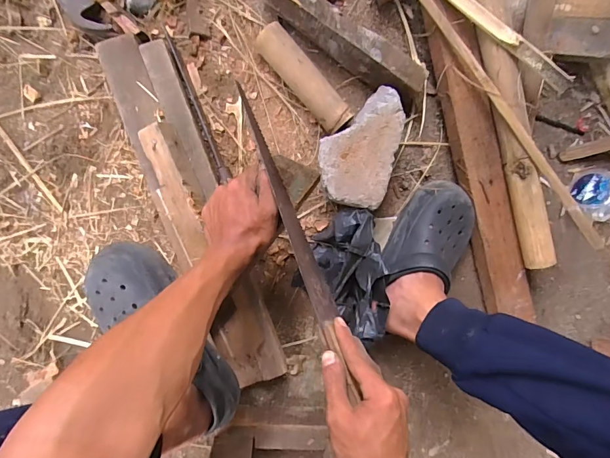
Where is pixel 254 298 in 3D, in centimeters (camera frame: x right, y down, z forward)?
(-7.7, 10.7, 59.6)

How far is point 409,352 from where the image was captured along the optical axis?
0.689m

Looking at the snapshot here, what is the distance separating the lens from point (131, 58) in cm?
56.9

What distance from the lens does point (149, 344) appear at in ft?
0.952

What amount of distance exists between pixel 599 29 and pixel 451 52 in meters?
0.240

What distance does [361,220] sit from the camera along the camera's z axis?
586mm

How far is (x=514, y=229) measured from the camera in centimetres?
63.0

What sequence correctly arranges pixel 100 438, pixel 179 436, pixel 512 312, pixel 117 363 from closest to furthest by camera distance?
pixel 100 438 → pixel 117 363 → pixel 179 436 → pixel 512 312

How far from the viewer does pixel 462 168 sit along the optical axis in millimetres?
623

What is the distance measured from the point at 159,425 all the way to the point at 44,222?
509 mm

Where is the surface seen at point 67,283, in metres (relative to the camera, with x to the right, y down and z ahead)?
(-0.392, 0.089, 0.643)

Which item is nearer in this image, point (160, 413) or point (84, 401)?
point (84, 401)

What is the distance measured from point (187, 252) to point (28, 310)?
322 millimetres

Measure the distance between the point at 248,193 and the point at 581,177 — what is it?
579mm

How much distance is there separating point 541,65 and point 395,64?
20.2 centimetres

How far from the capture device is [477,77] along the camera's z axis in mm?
576

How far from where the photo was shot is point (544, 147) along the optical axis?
677mm

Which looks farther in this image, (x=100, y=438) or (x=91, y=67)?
(x=91, y=67)

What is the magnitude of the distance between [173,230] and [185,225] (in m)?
0.022

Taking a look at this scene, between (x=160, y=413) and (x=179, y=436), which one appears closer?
(x=160, y=413)

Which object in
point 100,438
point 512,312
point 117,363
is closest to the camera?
point 100,438

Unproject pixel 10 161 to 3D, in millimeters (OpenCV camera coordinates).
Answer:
(-468, -108, 620)

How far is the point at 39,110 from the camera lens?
0.610 m
